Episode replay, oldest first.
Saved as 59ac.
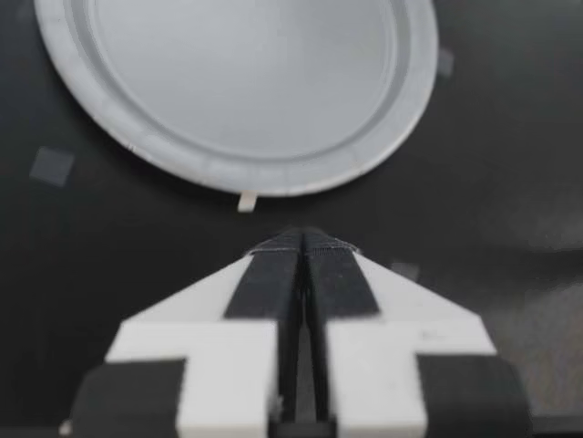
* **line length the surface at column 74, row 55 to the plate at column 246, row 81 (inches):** 4.0
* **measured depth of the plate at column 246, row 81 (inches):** 14.5
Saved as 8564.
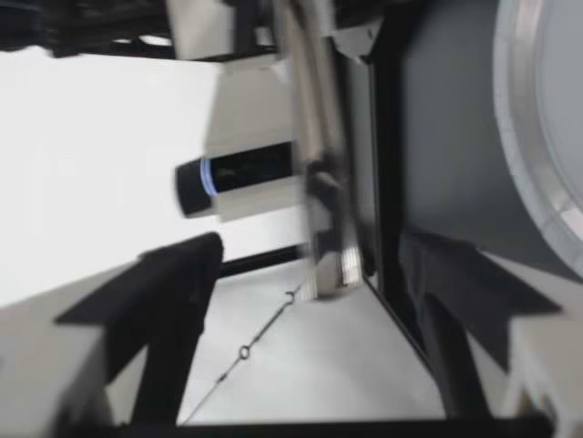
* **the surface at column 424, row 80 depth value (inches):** 22.2
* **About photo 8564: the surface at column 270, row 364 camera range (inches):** 31.3
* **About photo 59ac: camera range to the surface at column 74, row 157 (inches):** 12.8
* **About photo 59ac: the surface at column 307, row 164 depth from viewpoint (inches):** 14.0
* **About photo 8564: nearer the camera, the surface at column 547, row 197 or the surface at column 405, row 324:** surface at column 547, row 197
